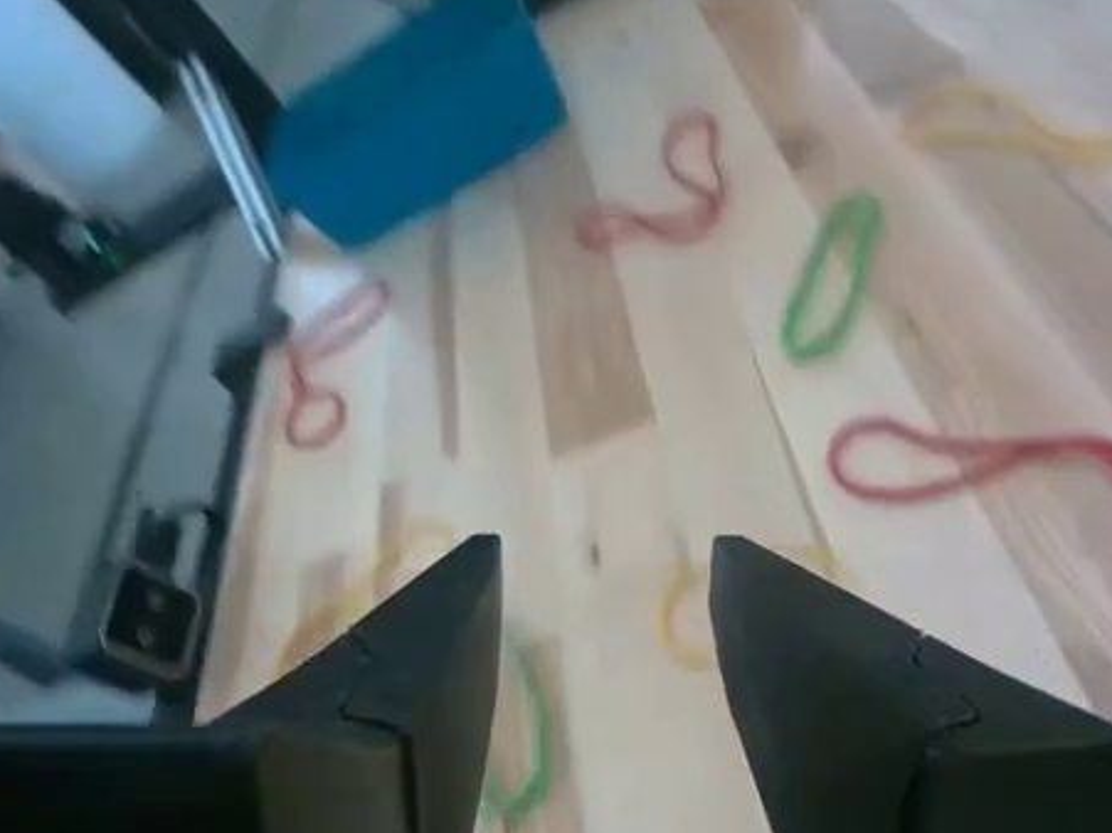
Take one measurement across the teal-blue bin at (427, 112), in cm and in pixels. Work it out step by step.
True size ≈ 17.9 cm
Edges: (280, 201), (538, 37)
Size in the image = √((538 − 280)² + (201 − 37)²) = 306 px
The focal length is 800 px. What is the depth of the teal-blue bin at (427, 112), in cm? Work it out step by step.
Distance from the camera = focal length × true size ÷ size in the image = 800 × 17.9 ÷ 306 = 46.8 cm
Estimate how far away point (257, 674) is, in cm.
34.4
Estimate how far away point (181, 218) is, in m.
0.687
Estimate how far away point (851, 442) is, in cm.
26.5
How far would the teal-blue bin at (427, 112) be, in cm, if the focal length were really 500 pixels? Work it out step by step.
Distance from the camera = focal length × true size ÷ size in the image = 500 × 17.9 ÷ 306 = 29.2 cm
